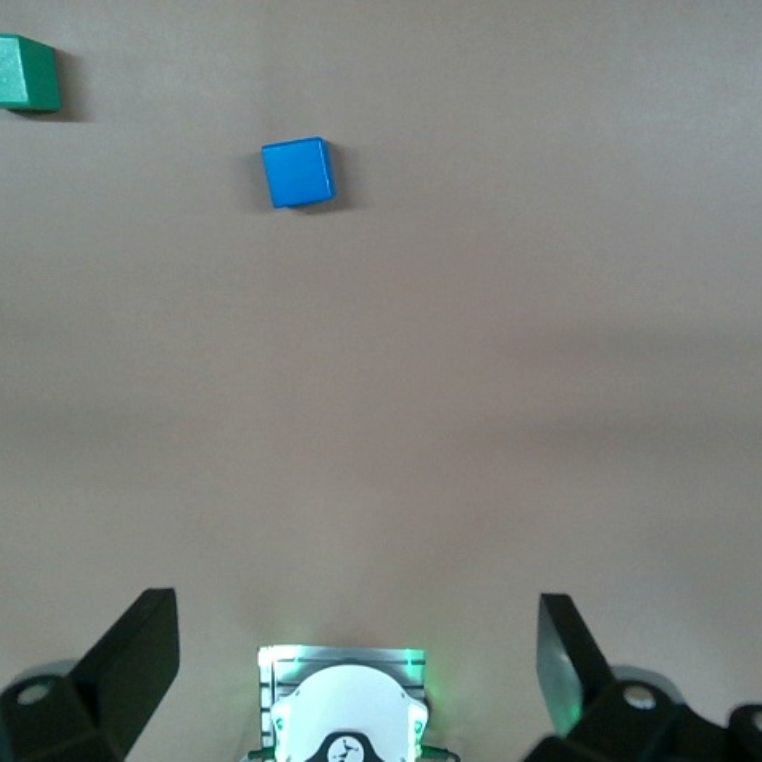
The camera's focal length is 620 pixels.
Checking: how far is the blue block at x=297, y=165 from my camera right now, in cm? Roughly 49.7 cm.
How wide does the hand have to open to take the blue block at x=297, y=165, in cm? Roughly 5.2 cm.
